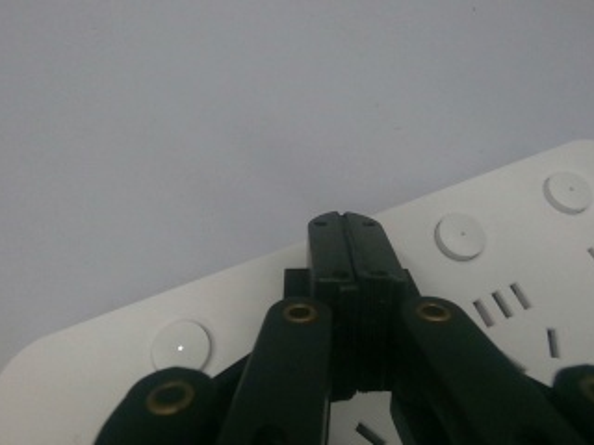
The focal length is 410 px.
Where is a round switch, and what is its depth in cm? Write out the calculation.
Pixel: (180, 343)
Edges: (153, 344), (210, 344)
Apparent size = 210 − 153 = 57 px
Real size ≈ 1.4 cm
Distance from the camera = focal length × real size / apparent size = 410 × 1.4 / 57 = 10.1 cm
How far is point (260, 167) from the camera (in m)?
0.16
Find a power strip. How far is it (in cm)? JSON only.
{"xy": [550, 243], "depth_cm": 11.9}
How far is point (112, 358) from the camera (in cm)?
9.9
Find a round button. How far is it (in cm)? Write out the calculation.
Pixel: (459, 234)
Edges: (441, 218), (478, 255)
Apparent size = √((478 − 441)² + (255 − 218)²) = 52 px
Real size ≈ 1.4 cm
Distance from the camera = focal length × real size / apparent size = 410 × 1.4 / 52 = 11.0 cm
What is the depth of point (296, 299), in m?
0.07
